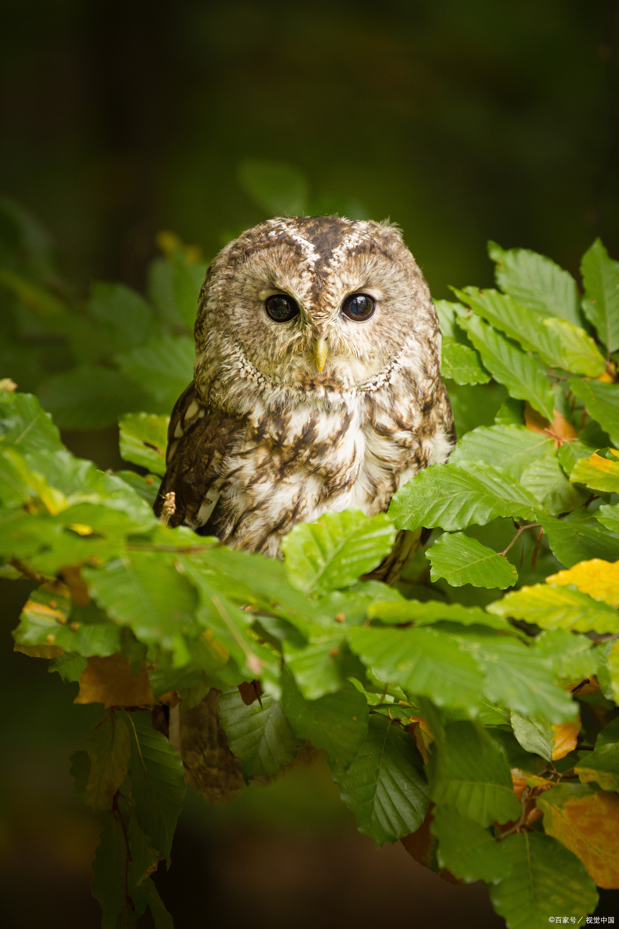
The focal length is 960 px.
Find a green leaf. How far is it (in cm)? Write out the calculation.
Pixel: (537, 332)
Endpoints: (455, 291), (604, 369)
Size in pixels = sqrt((604 - 455)**2 + (369 - 291)**2) = 168 px
Actual size ~ 9.2 cm
Distance = focal length * actual size / size in pixels = 960 * 9.2 / 168 = 52.6 cm
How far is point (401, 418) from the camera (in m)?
0.52
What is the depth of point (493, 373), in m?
0.51
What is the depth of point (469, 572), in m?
0.42
